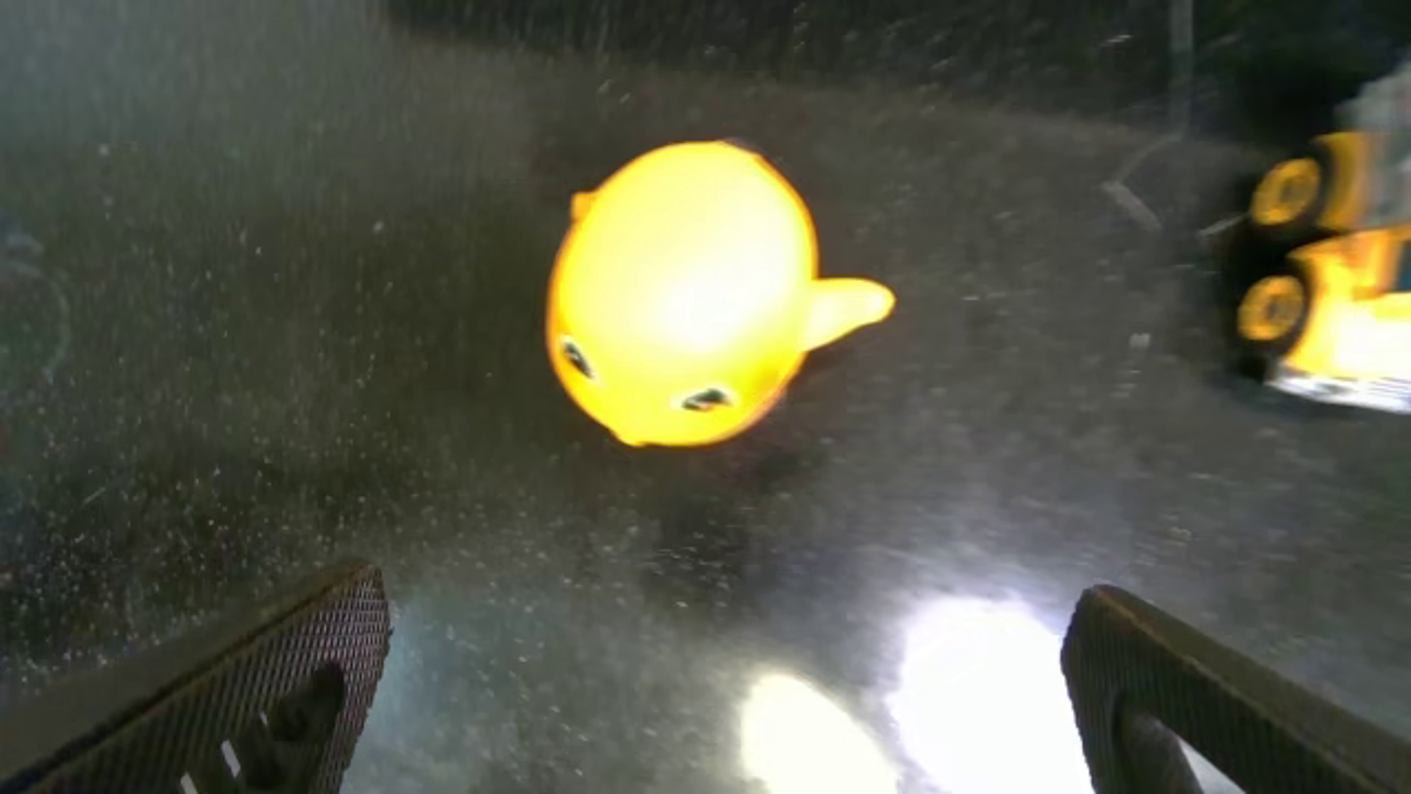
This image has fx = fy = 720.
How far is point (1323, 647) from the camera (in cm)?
24.7
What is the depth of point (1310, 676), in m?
0.25
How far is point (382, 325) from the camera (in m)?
0.29
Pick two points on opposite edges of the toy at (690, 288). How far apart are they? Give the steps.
True size: about 6.7 cm
Endpoints: (567, 388), (801, 200)
Size in pixels = sqrt((801 - 567)^2 + (388 - 200)^2) = 300 px
